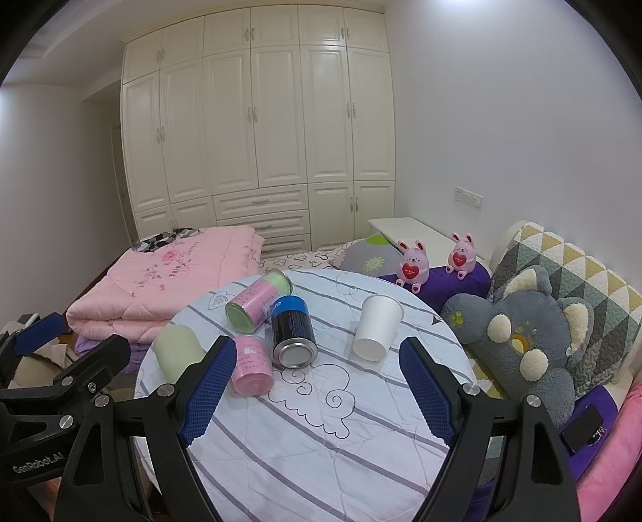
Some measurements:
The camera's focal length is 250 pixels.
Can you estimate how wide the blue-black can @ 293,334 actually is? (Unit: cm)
I'd put it at 5.9 cm.

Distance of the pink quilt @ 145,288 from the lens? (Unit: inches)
I'd estimate 34.4 in.

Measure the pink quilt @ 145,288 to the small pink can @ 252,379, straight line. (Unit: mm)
I get 876 mm.

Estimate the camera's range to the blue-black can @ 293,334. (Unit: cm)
It's roughly 33.3 cm from the lens.

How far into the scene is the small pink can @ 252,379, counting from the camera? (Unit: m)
I'd say 0.286 m.

